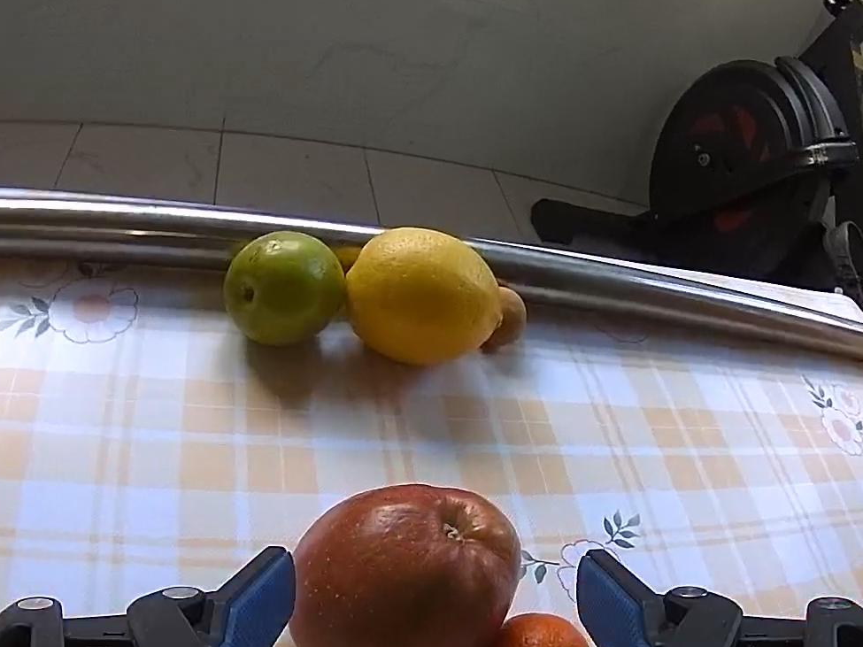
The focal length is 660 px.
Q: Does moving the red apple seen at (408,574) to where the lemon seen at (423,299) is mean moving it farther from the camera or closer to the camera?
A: farther
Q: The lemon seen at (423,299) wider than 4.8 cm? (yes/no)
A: yes
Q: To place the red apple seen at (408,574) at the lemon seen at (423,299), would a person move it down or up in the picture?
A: up
